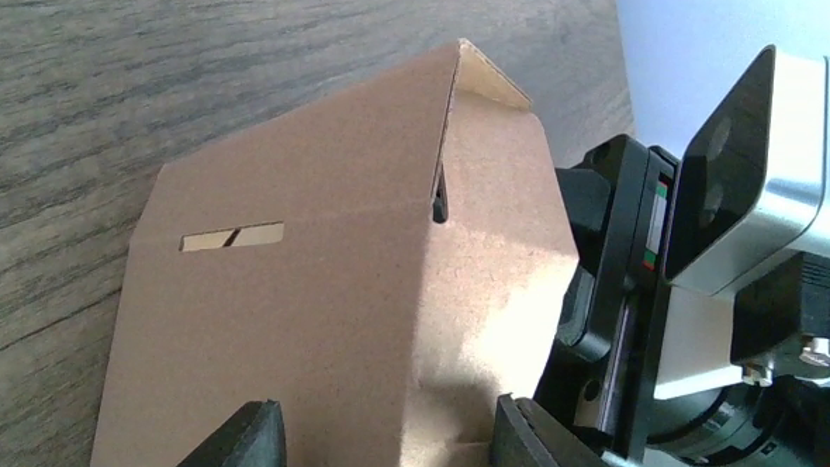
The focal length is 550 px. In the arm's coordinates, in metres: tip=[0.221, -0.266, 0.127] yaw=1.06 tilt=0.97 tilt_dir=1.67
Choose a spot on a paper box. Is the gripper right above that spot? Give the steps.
Paper box: pixel (303, 274)
Going straight down, the gripper lands at: (389, 432)
Gap right in the image ≈ 0.000 m
Gap up in the image ≈ 0.027 m
Image right, in the arm's axes = (cos(yaw), sin(yaw)) = (cos(1.06), sin(1.06)) = (0.489, 0.872)
Image up, in the arm's axes = (-sin(yaw), cos(yaw)) = (-0.872, 0.489)
Move = gap right * image right + gap up * image up = 0.000 * (0.489, 0.872) + 0.027 * (-0.872, 0.489) = (-0.024, 0.013) m
Target = tip + move = (0.221, -0.266) + (-0.024, 0.013) = (0.197, -0.253) m
Distance to move = sqrt((-0.024)^2 + 0.013^2) = 0.027 m
Lined up (within 0.02 m)? 0.027 >= 0.02, so no
